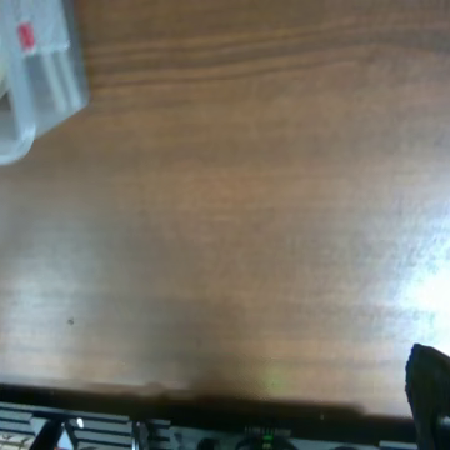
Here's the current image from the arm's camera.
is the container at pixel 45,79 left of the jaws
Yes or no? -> yes
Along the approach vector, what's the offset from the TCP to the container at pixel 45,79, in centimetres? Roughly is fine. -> about 17 centimetres
